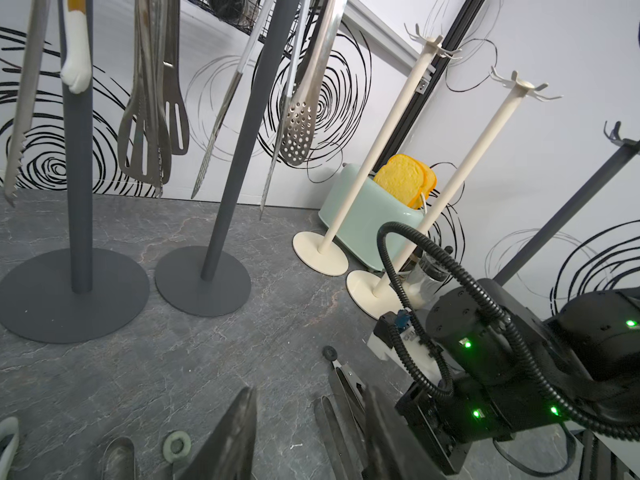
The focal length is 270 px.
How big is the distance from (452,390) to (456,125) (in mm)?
663

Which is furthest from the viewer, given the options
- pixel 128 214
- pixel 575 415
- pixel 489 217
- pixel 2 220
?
pixel 489 217

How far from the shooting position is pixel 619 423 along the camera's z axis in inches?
7.67

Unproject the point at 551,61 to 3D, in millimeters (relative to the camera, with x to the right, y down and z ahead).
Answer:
(487, -354, 593)

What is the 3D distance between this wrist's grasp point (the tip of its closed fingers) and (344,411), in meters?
0.304

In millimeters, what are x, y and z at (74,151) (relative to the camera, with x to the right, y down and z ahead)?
(-211, -71, 222)

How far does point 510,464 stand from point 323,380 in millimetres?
310

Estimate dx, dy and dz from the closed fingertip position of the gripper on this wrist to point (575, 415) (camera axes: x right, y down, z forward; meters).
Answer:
(0.192, 0.069, 0.109)

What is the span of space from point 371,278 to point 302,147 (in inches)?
15.86

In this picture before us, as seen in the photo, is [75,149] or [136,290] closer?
[75,149]

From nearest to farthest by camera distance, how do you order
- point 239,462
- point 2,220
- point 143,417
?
point 239,462 → point 143,417 → point 2,220

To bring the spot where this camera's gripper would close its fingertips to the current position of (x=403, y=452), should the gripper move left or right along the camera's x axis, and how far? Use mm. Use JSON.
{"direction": "right", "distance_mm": 24}

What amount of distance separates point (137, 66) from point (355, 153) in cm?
65.6

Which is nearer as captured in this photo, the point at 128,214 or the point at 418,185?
the point at 128,214

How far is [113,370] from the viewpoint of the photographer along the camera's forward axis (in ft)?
0.868

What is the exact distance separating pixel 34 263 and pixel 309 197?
1.968 ft

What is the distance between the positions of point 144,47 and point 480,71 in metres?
0.767

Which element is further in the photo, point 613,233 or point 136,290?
point 613,233

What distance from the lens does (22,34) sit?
12.91 inches

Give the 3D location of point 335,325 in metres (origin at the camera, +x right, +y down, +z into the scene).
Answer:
(0.025, 0.138, 0.462)

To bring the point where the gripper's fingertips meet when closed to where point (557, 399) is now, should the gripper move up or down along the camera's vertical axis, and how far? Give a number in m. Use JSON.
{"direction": "down", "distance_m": 0.060}

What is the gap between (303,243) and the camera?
1.999 ft

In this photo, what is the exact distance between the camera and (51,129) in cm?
39.3

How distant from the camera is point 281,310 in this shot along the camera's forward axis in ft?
1.417

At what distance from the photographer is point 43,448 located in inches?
8.01

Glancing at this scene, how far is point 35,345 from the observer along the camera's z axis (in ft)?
0.819

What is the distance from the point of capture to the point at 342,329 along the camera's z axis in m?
0.465
